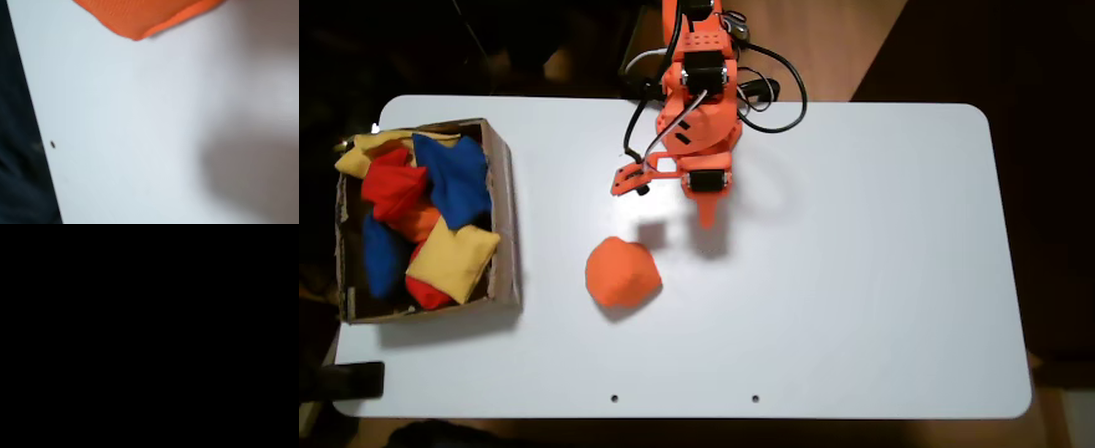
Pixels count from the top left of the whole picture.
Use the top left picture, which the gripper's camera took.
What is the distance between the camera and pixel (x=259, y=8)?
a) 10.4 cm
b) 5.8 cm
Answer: a) 10.4 cm
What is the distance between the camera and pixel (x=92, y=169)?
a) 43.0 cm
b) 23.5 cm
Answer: b) 23.5 cm
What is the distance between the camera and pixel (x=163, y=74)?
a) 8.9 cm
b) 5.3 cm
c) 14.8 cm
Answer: c) 14.8 cm
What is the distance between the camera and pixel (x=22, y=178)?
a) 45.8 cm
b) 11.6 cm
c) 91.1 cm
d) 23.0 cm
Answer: a) 45.8 cm
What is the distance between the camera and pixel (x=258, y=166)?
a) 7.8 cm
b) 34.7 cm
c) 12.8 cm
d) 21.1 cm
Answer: c) 12.8 cm
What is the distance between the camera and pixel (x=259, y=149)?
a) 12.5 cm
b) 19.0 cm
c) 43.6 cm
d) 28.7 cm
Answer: a) 12.5 cm
